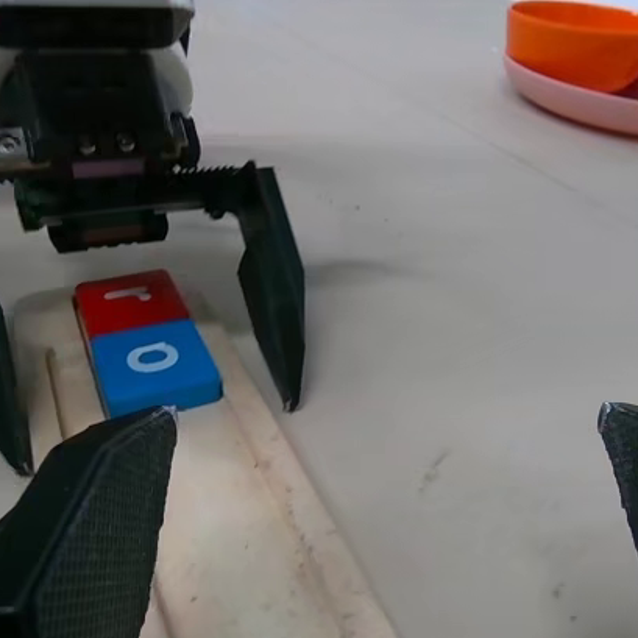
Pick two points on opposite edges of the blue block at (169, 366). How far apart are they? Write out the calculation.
True size ≈ 3.2 cm
Endpoints: (97, 381), (210, 358)
Size in the image = √((210 − 97)² + (381 − 358)²) = 115 px
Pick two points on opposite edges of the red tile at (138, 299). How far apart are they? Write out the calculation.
True size ≈ 3.2 cm
Endpoints: (78, 313), (177, 291)
Size in the image = √((177 − 78)² + (313 − 291)²) = 101 px
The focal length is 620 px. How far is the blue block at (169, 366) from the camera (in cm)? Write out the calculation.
Depth = focal length × true size ÷ size in the image = 620 × 3.2 ÷ 115 = 17.3 cm
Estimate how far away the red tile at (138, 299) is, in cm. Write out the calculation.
Depth = focal length × true size ÷ size in the image = 620 × 3.2 ÷ 101 = 19.6 cm
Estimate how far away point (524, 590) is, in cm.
13.9
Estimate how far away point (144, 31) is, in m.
0.148
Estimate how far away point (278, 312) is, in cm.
18.7
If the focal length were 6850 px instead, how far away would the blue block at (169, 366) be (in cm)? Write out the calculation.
Depth = focal length × true size ÷ size in the image = 6850 × 3.2 ÷ 115 = 190.6 cm
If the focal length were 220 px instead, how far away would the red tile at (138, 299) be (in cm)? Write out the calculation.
Depth = focal length × true size ÷ size in the image = 220 × 3.2 ÷ 101 = 7.0 cm
